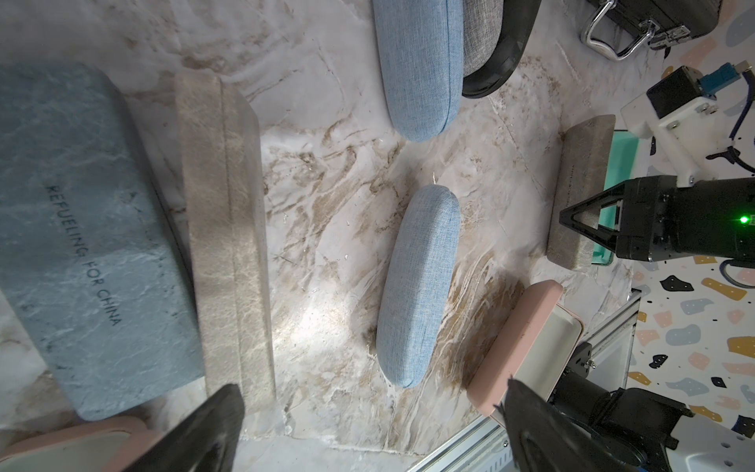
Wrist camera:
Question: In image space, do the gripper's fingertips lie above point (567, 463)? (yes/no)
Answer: Yes.

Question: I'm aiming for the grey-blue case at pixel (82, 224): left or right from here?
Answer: Left.

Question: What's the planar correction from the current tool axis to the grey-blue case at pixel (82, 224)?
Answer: Left by 13.5 centimeters / up by 4.0 centimeters.

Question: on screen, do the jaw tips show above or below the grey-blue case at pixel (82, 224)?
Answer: Below.

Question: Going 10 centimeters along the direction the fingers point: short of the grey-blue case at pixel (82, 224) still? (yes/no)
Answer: No.

